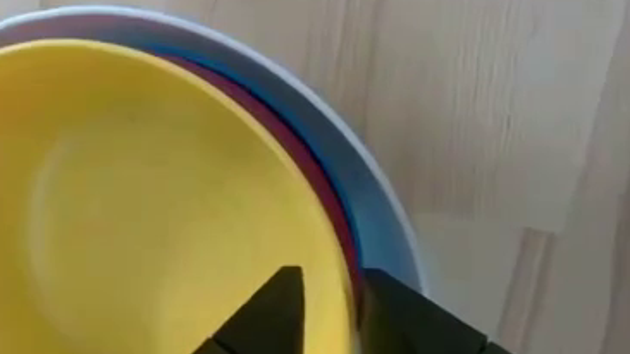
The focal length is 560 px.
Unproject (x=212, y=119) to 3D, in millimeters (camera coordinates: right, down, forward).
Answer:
(-24, -13, 127)

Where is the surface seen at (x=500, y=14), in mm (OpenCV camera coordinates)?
(53, -46, 165)

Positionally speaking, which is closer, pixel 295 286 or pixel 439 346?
pixel 439 346

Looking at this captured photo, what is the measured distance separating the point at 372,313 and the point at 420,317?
11 millimetres

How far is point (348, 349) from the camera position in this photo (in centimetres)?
10.7

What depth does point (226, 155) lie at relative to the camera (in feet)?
0.427

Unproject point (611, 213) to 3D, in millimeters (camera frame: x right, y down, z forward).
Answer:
(88, 11, 170)

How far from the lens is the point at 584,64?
0.164 metres

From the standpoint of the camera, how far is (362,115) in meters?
0.175

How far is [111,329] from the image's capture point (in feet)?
0.470

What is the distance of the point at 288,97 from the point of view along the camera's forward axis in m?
0.125

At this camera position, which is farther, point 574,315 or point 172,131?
point 574,315

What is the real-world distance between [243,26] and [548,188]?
105 millimetres

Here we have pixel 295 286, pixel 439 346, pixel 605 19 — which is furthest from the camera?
pixel 605 19

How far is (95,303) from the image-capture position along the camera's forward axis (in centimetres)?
14.3

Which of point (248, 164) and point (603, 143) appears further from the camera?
point (603, 143)

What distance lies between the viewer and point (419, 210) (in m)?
0.178

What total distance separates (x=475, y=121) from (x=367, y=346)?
9.7 centimetres

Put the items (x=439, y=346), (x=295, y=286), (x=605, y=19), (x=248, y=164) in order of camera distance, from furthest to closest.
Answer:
(x=605, y=19), (x=248, y=164), (x=295, y=286), (x=439, y=346)

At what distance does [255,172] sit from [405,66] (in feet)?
0.220

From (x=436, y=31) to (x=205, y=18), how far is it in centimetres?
7.1

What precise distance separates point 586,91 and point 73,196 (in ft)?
0.475

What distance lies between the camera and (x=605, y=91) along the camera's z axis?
0.165 m
